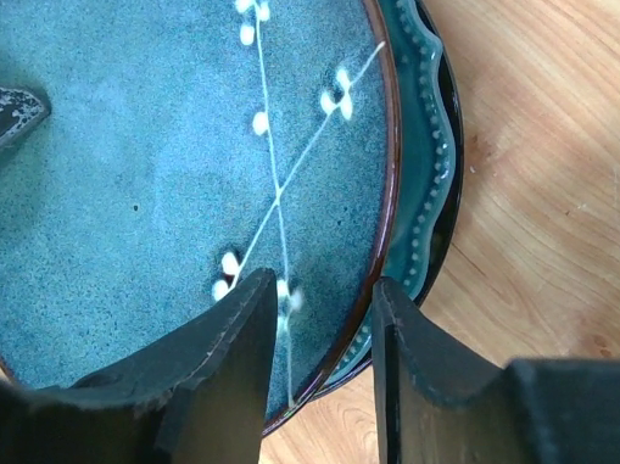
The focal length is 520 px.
**Question:** Would tapping the teal plate at pixel x=430, y=145 from the left move it closer to the middle of the image?
**Answer:** no

**Question:** Would taping a card over the left half of the image leave the teal plate at pixel x=430, y=145 mostly uncovered?
**Answer:** yes

**Question:** Were the photo reflected across its horizontal midline, where would the large dark blue-grey speckled plate at pixel x=204, y=169 end up, left or right?
**Answer:** left

**Question:** If arms enter from the left and right edges of the photo and the nearer arm always does the grasp, should the right arm take the large dark blue-grey speckled plate at pixel x=204, y=169?
**Answer:** no

